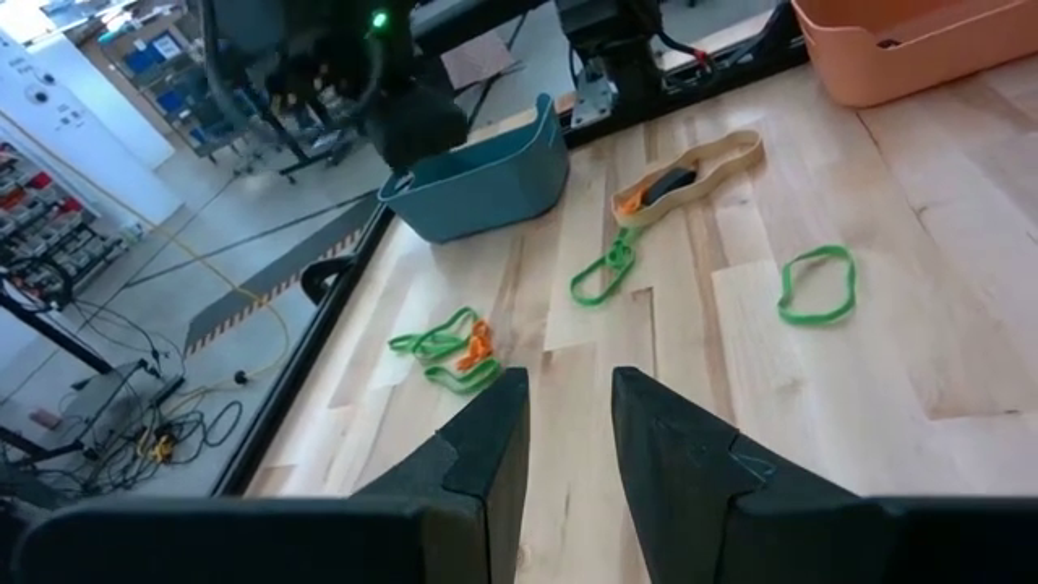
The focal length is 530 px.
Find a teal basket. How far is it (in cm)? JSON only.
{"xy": [488, 185], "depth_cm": 52.6}
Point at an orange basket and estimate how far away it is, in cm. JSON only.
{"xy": [892, 47], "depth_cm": 39.4}
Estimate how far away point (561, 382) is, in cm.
37.5
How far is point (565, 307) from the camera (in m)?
0.43
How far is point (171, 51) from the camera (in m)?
4.96
